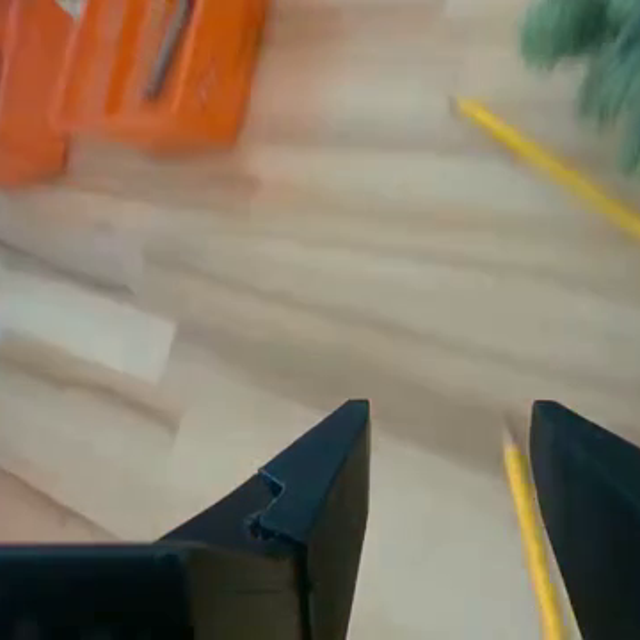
On the wrist cam picture, the orange bin at (160, 63) is away from where the fingers aim, vertically, by 8.5 cm up.
In the pointing direction, the distance still to close between the jaws and the orange bin at (160, 63) is 34.0 cm.
The left-right offset of the orange bin at (160, 63) with respect to the end effector is 17.9 cm to the left.
